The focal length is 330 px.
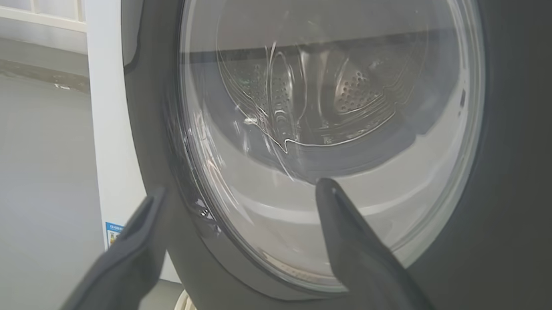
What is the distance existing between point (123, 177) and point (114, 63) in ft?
0.583

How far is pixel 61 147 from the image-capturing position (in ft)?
3.075

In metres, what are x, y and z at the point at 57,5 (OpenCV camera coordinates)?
(-0.847, -0.583, 1.207)

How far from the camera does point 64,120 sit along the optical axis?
1065mm

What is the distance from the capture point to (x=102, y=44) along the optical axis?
0.400 metres

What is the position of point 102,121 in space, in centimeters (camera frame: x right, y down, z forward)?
(-24.6, -4.7, 45.1)

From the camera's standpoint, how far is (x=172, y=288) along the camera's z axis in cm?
60.6

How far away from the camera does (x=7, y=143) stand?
896 mm

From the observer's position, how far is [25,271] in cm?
57.1

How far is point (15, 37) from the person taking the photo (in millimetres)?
1352

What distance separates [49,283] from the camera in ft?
1.849

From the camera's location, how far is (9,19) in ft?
4.325

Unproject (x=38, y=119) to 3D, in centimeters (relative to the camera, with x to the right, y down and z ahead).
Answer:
(-79.1, -11.8, 103.6)
